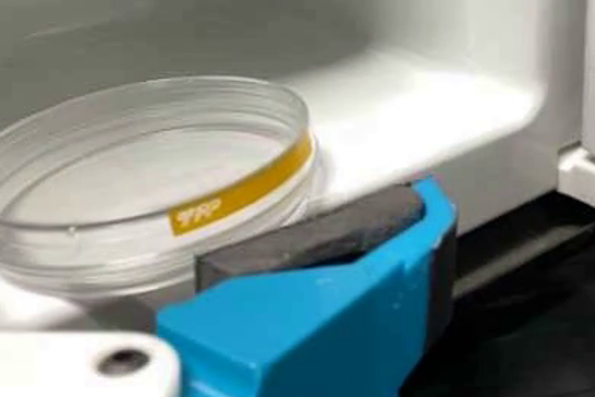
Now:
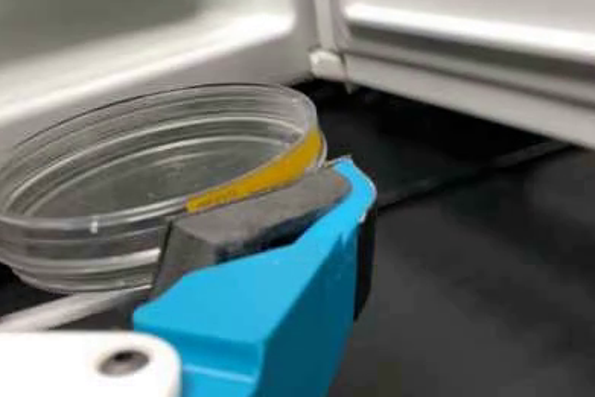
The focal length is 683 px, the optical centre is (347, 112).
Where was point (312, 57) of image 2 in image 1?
[563, 162]
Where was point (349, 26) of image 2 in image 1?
out of view
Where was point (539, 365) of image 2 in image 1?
out of view
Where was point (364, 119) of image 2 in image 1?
out of view
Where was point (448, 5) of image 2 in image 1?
out of view
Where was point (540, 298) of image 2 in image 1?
out of view
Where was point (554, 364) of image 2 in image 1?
out of view
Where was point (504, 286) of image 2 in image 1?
out of view
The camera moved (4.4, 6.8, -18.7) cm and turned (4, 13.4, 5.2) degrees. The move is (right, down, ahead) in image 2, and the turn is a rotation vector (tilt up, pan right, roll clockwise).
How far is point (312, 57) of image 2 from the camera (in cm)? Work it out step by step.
Same point in image 1: (563, 162)
Lens distortion: small
Corrected for the turn = (563, 162) rotated by (-4, -13.4, -5.2) degrees = (403, 195)
Disparity in y = 195 - 57 = 138 px
Pixels from centre = 195 - 112 = 83 px
Depth = (focal length * move down - pixels from centre * move ahead) / disparity = (683 * 6.8 - 83 * (-18.7)) / 138 = (4644.4 - (-1552.1)) / 138 = 6196.5 / 138 = 44.9 cm
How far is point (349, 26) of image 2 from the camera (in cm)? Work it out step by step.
Same point in image 1: out of view, so can't triangulate
Estimated depth: about 39.7 cm
